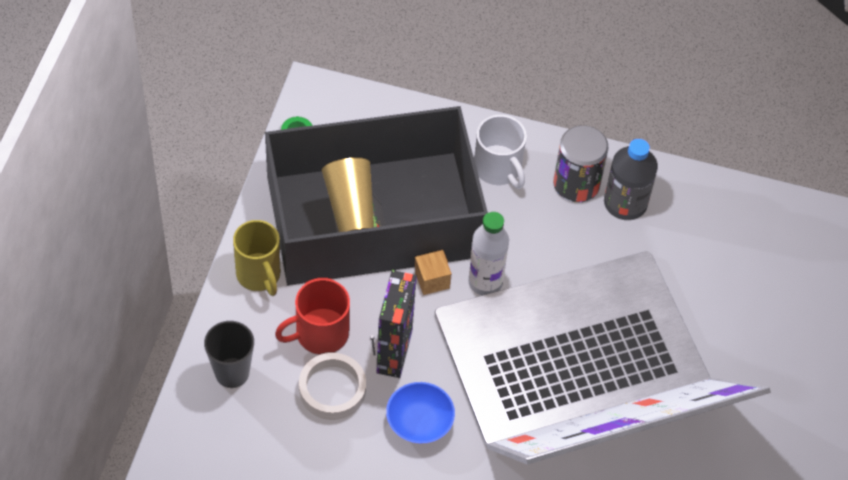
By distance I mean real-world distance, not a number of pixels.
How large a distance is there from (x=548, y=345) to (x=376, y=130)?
0.421 m

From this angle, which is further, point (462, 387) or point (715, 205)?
point (715, 205)

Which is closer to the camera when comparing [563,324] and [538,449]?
[538,449]

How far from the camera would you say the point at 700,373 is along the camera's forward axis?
8.652 feet

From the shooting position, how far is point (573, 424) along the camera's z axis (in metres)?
2.527

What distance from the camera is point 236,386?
8.534 feet

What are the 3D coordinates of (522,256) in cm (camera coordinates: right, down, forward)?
(15.0, 2.5, 274.7)

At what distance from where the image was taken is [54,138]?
2.734 meters

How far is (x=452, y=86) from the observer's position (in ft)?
13.311

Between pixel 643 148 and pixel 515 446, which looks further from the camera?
pixel 643 148

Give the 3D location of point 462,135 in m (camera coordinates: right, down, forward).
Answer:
(0.058, -0.158, 2.736)

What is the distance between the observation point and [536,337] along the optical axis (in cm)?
265.8

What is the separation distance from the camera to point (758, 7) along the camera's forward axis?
4220 mm

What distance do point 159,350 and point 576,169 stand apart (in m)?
1.256

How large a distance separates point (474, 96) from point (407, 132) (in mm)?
1293

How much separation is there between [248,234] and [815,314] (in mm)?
857

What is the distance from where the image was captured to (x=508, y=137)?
282.6 cm
